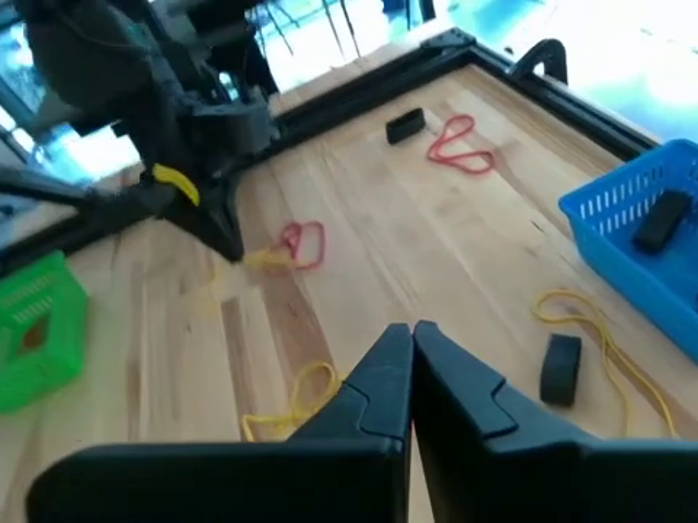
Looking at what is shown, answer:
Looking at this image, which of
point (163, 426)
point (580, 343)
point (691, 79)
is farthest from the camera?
point (691, 79)

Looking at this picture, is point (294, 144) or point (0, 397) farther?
point (294, 144)

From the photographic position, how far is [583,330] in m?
0.331

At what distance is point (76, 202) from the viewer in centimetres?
60.3

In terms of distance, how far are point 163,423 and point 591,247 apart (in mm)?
370

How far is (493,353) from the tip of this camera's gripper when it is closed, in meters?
0.256

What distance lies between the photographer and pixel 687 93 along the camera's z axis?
1.736 metres

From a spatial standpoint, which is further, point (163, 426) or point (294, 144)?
point (294, 144)

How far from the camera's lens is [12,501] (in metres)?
0.399

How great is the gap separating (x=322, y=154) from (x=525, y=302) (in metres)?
0.344

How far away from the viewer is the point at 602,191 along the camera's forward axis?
34.8cm

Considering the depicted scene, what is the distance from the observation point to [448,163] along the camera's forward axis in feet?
1.672

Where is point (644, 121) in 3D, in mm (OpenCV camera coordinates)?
(1110, -527, 1709)

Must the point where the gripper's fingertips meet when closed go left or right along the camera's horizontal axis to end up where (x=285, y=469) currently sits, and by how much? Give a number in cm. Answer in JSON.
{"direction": "left", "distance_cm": 2.0}

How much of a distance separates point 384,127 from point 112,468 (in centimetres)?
60.2

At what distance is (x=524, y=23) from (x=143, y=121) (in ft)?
9.149

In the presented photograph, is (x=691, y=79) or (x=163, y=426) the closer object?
(x=163, y=426)

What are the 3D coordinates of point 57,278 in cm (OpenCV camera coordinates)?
(-30.5, 1.7, 50.4)

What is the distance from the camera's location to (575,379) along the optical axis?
298mm

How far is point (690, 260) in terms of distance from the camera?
0.335 m

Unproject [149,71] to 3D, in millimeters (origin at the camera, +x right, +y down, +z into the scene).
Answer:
(-134, -127, 320)

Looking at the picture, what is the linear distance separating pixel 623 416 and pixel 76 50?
401 millimetres

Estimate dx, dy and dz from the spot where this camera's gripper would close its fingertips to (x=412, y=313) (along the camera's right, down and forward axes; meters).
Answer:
(0.038, 0.024, 0.285)

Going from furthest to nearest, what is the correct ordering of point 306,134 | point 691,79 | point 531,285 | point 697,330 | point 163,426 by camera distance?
point 691,79 → point 306,134 → point 163,426 → point 531,285 → point 697,330

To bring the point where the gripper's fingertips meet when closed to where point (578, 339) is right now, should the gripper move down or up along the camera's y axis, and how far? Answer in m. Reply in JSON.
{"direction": "down", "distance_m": 0.035}

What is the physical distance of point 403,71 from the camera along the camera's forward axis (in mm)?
671

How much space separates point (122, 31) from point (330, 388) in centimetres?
28.0
